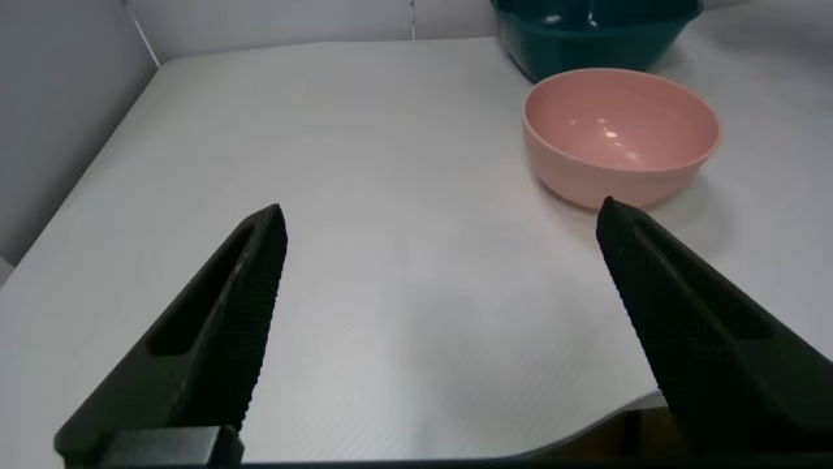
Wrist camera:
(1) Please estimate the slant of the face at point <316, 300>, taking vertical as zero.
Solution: 90 degrees
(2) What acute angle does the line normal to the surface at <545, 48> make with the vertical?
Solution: 66 degrees
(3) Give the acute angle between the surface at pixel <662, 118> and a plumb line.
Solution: 18 degrees
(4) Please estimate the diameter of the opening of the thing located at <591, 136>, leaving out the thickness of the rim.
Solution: 135 millimetres
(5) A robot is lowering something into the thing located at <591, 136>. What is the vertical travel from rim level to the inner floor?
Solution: 65 millimetres
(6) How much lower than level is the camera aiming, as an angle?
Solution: 47 degrees
